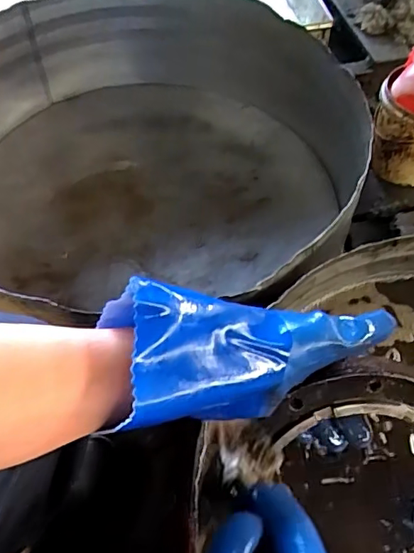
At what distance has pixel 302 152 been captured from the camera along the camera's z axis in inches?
34.39

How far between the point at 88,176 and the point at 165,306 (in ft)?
1.940

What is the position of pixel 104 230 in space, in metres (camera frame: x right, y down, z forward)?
(-0.152, -0.069, 0.801)

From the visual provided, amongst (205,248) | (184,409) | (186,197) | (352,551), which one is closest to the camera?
(184,409)

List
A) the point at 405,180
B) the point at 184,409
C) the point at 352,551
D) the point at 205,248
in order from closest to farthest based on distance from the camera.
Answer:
the point at 184,409 → the point at 352,551 → the point at 205,248 → the point at 405,180

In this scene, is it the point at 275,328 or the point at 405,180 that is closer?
the point at 275,328

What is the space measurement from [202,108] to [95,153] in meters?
0.218

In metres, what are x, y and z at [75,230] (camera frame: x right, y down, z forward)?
(-0.193, -0.069, 0.797)

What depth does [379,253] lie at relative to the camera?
1.885ft

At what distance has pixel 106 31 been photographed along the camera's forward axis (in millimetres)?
879

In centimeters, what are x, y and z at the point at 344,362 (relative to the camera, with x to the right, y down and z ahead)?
(11.2, 7.0, 43.1)

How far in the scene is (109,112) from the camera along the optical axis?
949mm

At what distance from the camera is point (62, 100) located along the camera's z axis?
3.119 feet

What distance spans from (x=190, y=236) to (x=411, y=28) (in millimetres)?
764

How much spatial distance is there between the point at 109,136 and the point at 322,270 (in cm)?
51.0

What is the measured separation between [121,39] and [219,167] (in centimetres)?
27.6

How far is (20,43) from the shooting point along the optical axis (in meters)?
0.813

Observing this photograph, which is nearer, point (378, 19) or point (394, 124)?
point (394, 124)

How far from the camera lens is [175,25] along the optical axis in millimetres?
882

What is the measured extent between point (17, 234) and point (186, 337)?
20.63 inches

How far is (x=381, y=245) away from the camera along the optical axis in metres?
0.570

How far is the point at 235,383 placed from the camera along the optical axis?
355 mm

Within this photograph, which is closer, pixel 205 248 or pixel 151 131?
pixel 205 248
